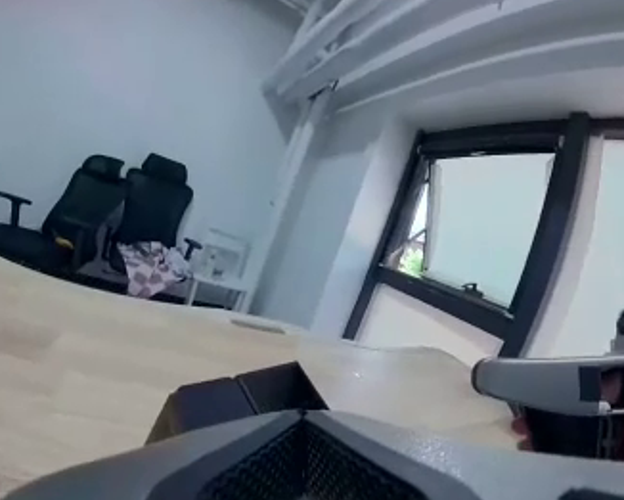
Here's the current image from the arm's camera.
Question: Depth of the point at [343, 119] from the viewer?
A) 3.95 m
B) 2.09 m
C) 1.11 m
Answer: B) 2.09 m

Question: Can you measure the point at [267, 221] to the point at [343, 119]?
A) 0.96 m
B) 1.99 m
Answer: A) 0.96 m

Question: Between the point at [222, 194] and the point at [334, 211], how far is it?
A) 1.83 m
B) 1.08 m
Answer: B) 1.08 m

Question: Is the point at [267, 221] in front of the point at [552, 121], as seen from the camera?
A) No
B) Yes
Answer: A) No

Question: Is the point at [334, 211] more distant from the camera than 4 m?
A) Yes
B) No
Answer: B) No

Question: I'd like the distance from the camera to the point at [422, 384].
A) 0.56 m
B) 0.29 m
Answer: A) 0.56 m

